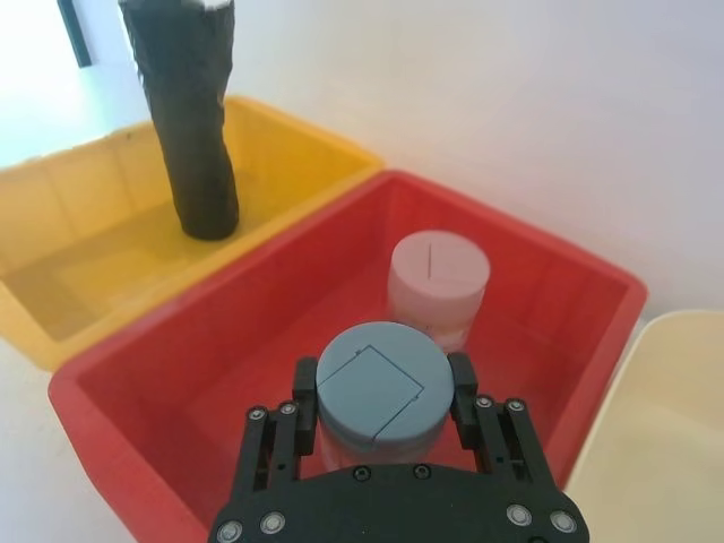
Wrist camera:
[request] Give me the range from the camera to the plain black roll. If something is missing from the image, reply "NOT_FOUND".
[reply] ~0.271 m
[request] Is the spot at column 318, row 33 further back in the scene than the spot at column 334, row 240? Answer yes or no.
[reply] yes
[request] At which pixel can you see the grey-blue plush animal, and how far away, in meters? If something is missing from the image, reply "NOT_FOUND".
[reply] NOT_FOUND
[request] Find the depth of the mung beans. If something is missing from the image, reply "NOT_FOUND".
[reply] NOT_FOUND
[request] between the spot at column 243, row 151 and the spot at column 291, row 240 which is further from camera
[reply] the spot at column 243, row 151
